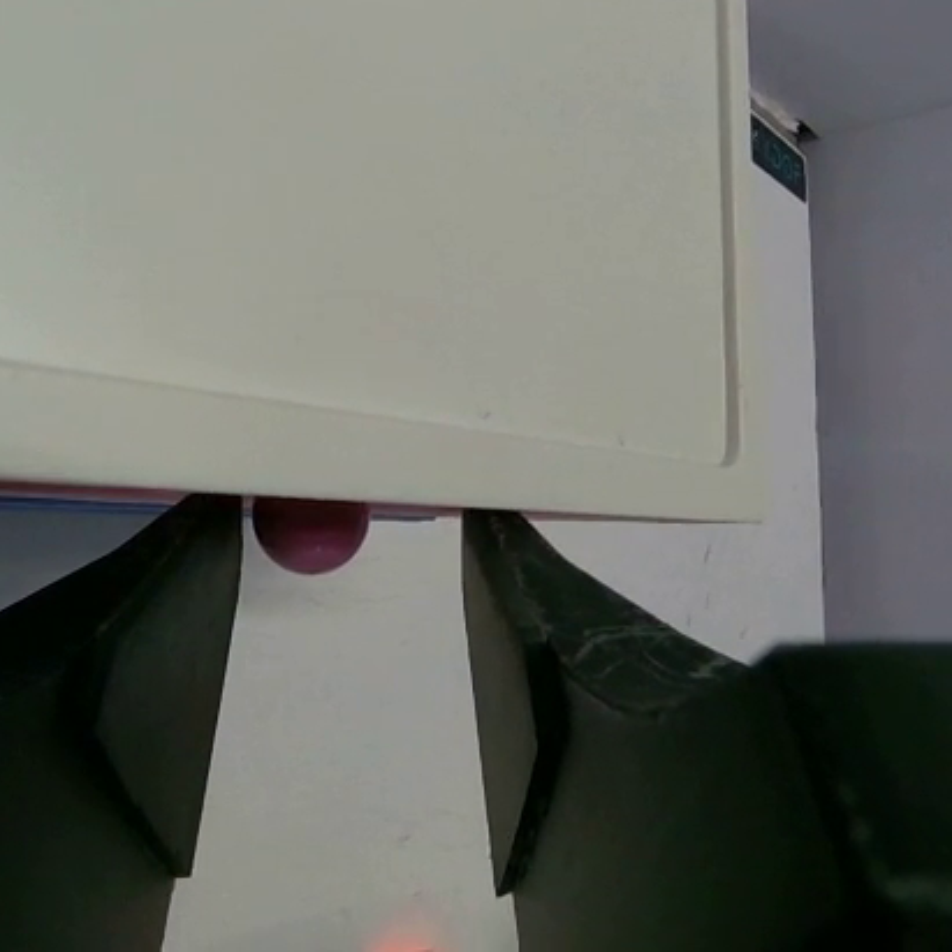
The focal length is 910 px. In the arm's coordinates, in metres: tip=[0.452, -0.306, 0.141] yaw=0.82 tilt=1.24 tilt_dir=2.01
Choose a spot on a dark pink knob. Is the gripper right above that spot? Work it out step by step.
Dark pink knob: at (313, 536)
Going straight down, the gripper lands at: (348, 507)
Gap right in the image ≈ -0.006 m
Gap up in the image ≈ -0.005 m
Image right, in the arm's axes = (cos(yaw), sin(yaw)) = (cos(0.82), sin(0.82)) = (0.682, 0.731)
Image up, in the arm's axes = (-sin(yaw), cos(yaw)) = (-0.731, 0.682)
Move = gap right × image right + gap up × image up = -0.006 × (0.682, 0.731) + (-0.005) × (-0.731, 0.682) = (0.000, -0.008) m
Goal = tip + move = (0.452, -0.306) + (0.000, -0.008) = (0.452, -0.314) m
Length of the move = √(0.000² + (-0.008)²) = 0.008 m
Lined up (within 0.02 m)? 0.008 < 0.02, so yes
